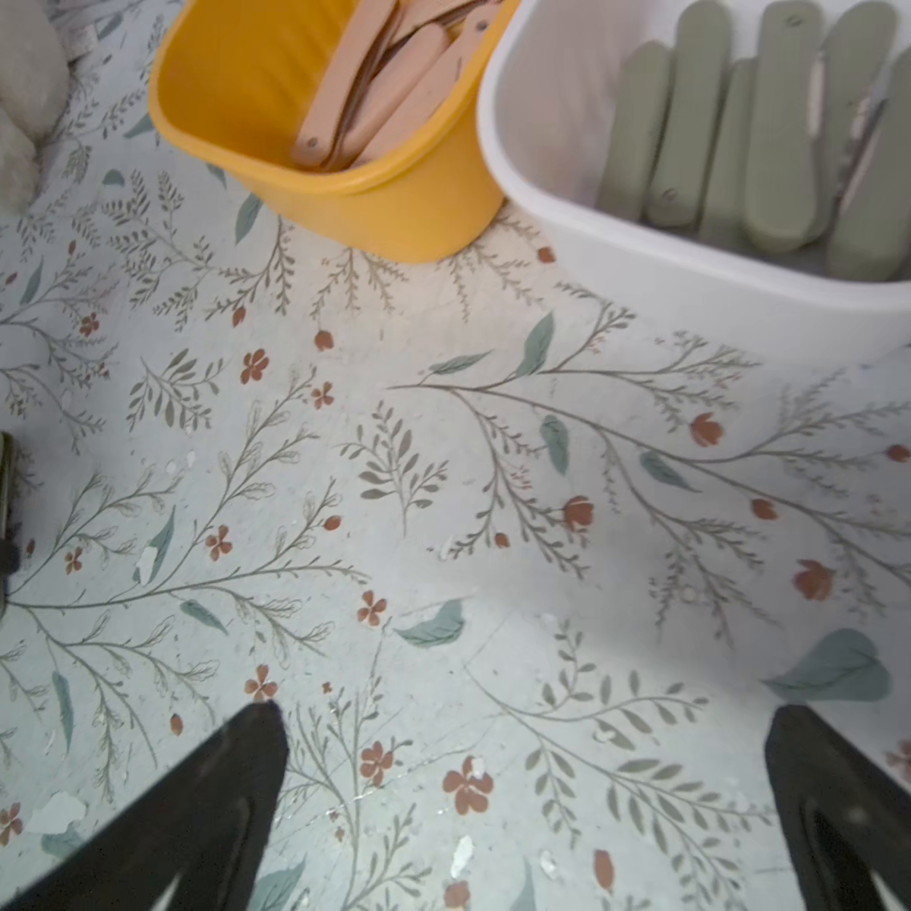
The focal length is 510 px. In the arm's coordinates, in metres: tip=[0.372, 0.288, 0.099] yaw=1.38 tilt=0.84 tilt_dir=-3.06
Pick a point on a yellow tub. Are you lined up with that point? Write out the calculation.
Yellow tub: at (241, 61)
Spot straight below the gripper: (600, 693)
Gap right in the image: about -0.158 m
Gap up in the image: about 0.262 m
Image right, in the arm's axes = (cos(yaw), sin(yaw)) = (cos(1.38), sin(1.38)) = (0.190, 0.982)
Image up, in the arm's axes = (-sin(yaw), cos(yaw)) = (-0.982, 0.190)
Move = gap right * image right + gap up * image up = -0.158 * (0.190, 0.982) + 0.262 * (-0.982, 0.190) = (-0.287, -0.105) m
Target = tip + move = (0.372, 0.288) + (-0.287, -0.105) = (0.085, 0.183) m
Distance to move = sqrt((-0.287)^2 + (-0.105)^2) = 0.306 m
Lined up (within 0.02 m)? 0.306 >= 0.02, so no
